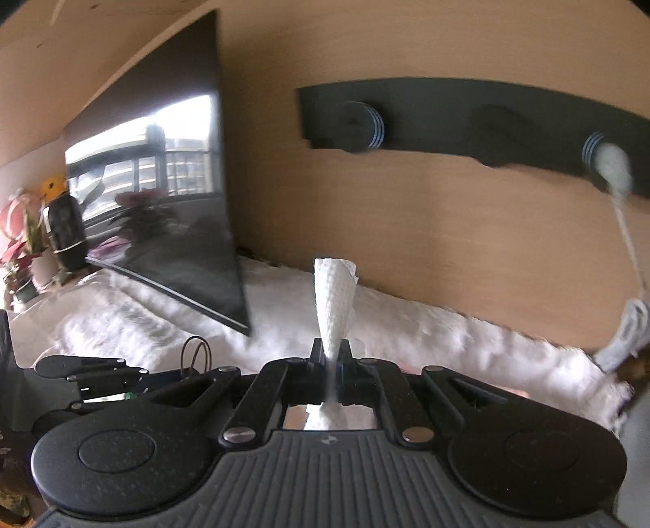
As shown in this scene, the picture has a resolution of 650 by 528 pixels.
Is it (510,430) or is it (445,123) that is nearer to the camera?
(510,430)

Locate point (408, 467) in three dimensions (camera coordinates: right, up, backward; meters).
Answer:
(0.015, -0.036, -0.048)

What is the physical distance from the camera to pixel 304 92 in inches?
13.40

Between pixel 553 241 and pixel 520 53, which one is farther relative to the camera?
pixel 553 241

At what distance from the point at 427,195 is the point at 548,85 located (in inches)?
7.94

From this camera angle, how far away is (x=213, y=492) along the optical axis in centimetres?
4.0

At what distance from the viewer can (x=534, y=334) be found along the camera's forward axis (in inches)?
13.83

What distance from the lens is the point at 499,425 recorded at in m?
0.06

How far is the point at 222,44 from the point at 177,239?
32.6cm

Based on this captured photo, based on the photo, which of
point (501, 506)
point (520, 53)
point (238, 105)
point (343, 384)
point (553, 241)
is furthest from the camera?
point (238, 105)

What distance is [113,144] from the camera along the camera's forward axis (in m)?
0.42

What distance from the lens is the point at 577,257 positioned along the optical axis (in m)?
0.27

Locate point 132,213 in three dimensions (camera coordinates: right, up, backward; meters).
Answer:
(-0.369, 0.116, -0.471)

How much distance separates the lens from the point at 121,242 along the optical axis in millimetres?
556

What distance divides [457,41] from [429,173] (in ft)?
0.54

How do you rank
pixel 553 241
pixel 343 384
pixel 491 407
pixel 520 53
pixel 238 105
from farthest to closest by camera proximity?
pixel 238 105 > pixel 553 241 > pixel 520 53 > pixel 343 384 > pixel 491 407

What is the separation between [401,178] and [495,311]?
0.22 meters

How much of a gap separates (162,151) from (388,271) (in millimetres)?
371

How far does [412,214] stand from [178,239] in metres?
0.34

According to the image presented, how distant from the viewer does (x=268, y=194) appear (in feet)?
1.54

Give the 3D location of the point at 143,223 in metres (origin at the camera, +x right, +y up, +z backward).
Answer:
(-0.333, 0.093, -0.463)

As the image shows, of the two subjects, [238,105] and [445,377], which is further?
[238,105]

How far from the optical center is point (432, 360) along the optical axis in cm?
39.7
